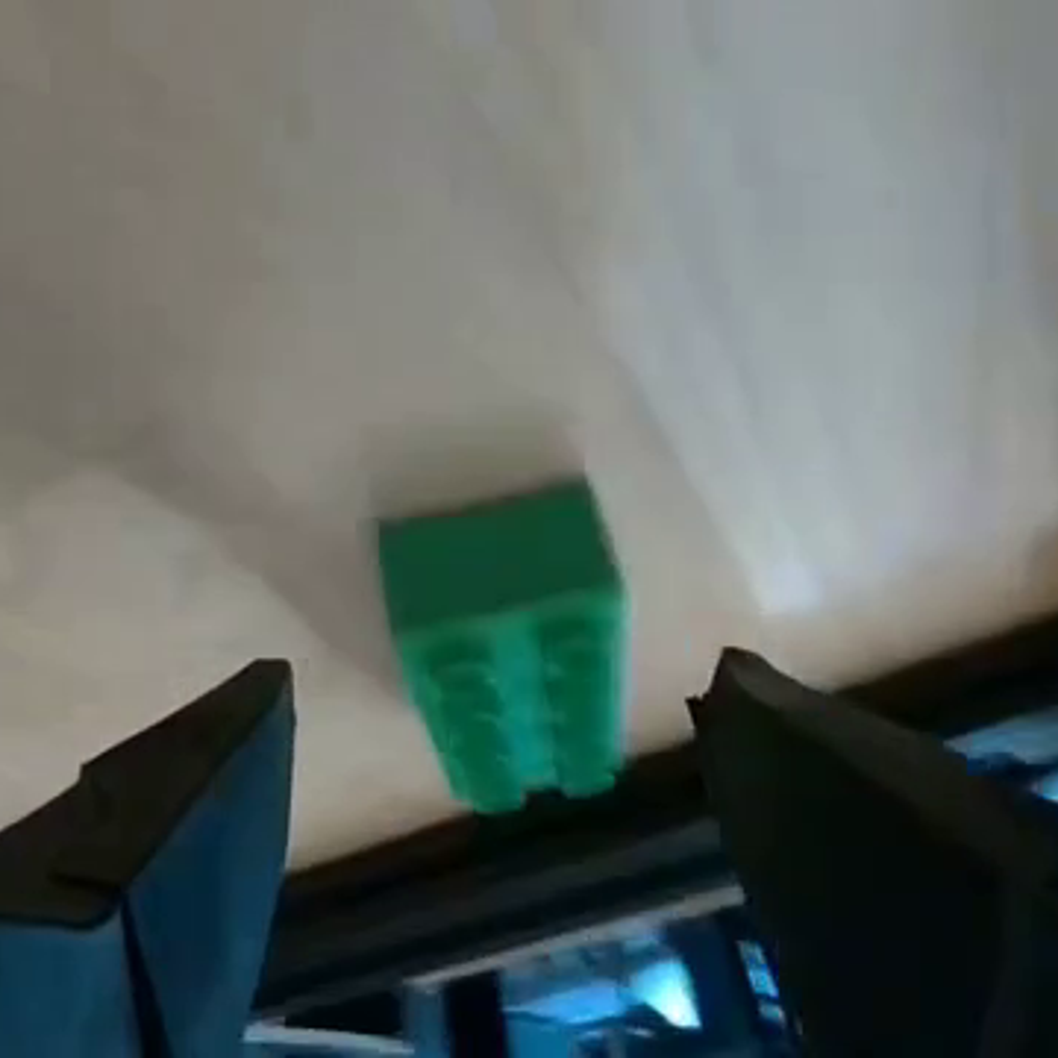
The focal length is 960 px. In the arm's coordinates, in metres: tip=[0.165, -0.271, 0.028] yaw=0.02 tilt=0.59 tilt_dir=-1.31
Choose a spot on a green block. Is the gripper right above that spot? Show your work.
Green block: pixel (498, 639)
Going straight down, the gripper lands at: (446, 483)
Gap right in the picture ≈ 0.004 m
Gap up in the picture ≈ -0.012 m
Picture right, in the arm's axes = (cos(yaw), sin(yaw)) = (cos(0.02), sin(0.02)) = (1.000, 0.020)
Picture up, in the arm's axes = (-sin(yaw), cos(yaw)) = (-0.020, 1.000)
Move = gap right * picture right + gap up * picture up = 0.004 * (1.000, 0.020) + (-0.012) * (-0.020, 1.000) = (0.004, -0.012) m
Target = tip + move = (0.165, -0.271) + (0.004, -0.012) = (0.169, -0.283) m
Length of the move = sqrt(0.004^2 + (-0.012)^2) = 0.013 m
Lined up (within 0.02 m)? 0.013 < 0.02, so yes
